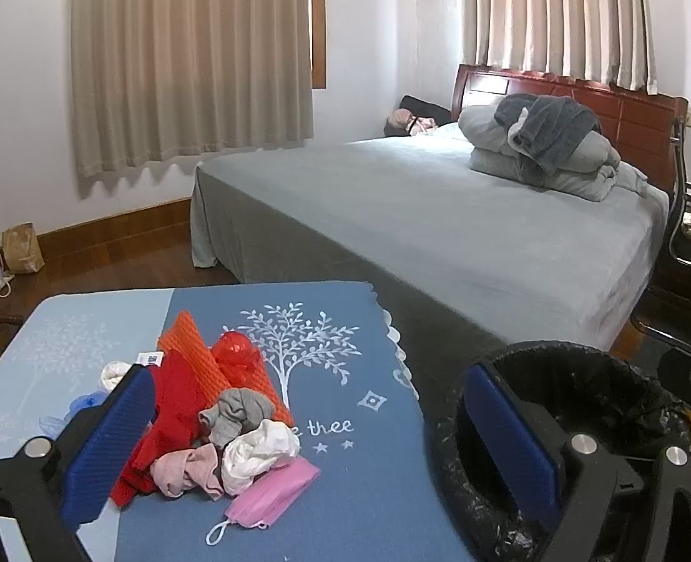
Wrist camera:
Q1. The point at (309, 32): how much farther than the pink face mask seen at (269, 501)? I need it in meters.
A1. 1.86 metres.

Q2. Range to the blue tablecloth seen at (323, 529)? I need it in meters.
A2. 0.28 metres.

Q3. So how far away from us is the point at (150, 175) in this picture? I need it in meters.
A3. 1.96 metres.

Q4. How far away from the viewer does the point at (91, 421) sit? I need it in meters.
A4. 0.07 metres.

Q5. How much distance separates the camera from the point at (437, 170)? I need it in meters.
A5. 1.66 metres.

